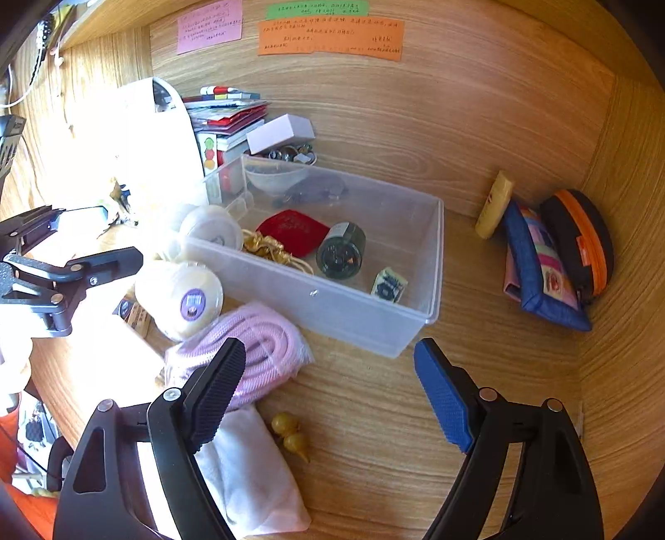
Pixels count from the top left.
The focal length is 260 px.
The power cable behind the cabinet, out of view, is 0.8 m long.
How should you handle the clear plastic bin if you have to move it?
Grip it firmly by the rim and keep it level so the loose items inside don't spill.
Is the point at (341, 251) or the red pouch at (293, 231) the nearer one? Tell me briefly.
The point at (341, 251).
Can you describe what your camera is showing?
I see a wooden nook with a clear plastic bin of small items, surrounded by yarn, pouches, a stack of papers and handwritten notes on the back wall, with black gripper fingers in front.
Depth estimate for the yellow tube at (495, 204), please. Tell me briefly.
Somewhere near 0.280 metres.
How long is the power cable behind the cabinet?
The power cable behind the cabinet is 0.8 m long.
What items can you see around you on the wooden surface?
A clear bin, pink cord, a white cloth bag, a yellow tube, pouches and stacked papers.
